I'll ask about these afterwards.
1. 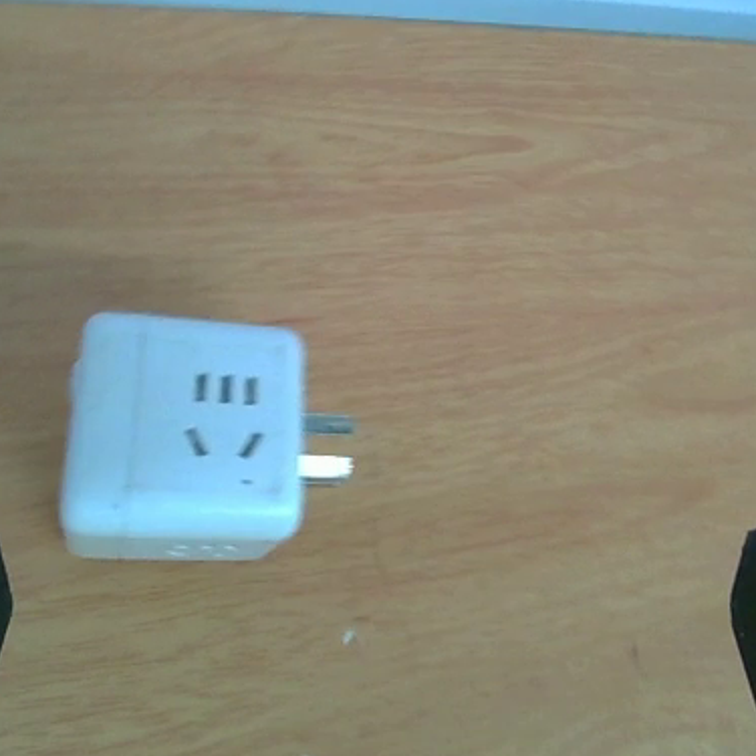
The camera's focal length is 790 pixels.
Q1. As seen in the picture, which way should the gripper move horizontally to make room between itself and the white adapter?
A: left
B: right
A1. B

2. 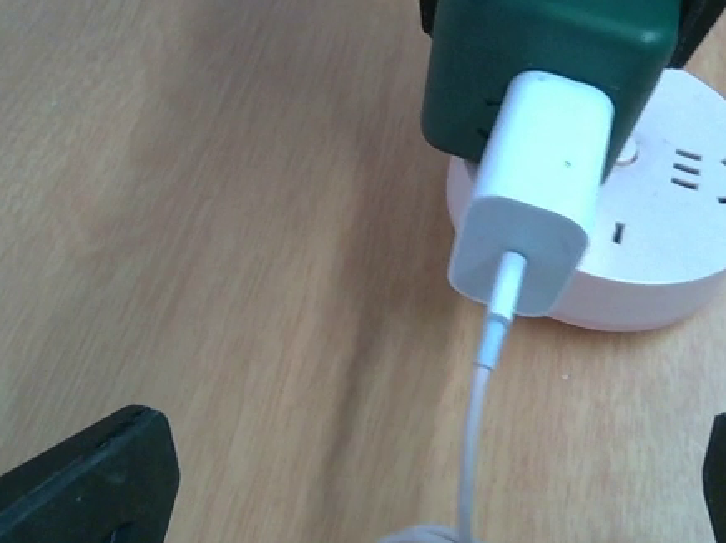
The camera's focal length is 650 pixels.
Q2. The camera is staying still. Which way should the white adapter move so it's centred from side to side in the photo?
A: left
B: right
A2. A

